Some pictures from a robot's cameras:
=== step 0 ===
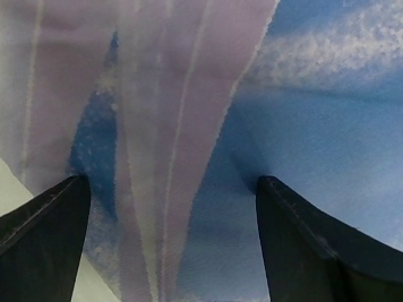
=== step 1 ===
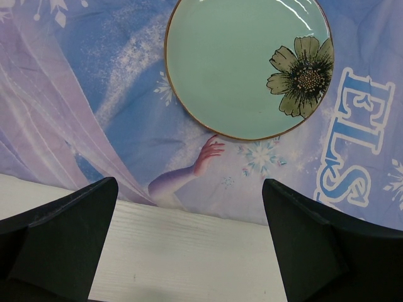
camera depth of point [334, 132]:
30.8 centimeters.
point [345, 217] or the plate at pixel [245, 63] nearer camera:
Point [345, 217].
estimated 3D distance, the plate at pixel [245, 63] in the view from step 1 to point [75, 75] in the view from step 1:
19.5 centimeters.
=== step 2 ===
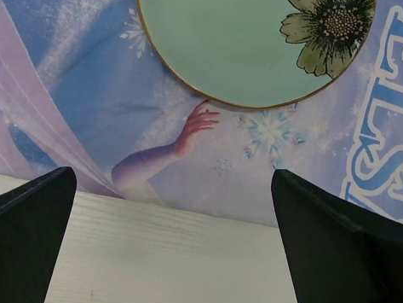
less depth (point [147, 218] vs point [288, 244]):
Point [288, 244].
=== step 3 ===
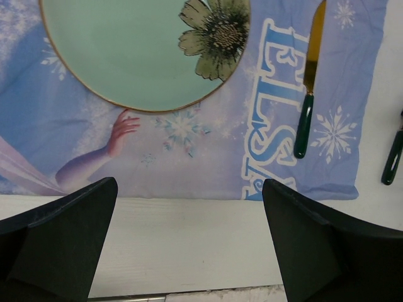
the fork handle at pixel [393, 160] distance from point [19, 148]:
48.5 centimeters.
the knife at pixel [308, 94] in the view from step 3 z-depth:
30.7 centimeters.
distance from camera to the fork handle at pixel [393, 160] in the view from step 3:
36.6 centimeters.
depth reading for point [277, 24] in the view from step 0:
12.7 centimeters.
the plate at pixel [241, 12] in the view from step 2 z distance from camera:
27.4 centimeters.
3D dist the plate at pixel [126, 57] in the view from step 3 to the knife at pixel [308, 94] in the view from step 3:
22.0 centimeters.
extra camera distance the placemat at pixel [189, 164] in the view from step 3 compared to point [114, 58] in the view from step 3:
3.9 centimeters.
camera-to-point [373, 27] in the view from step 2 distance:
29.4 centimeters.
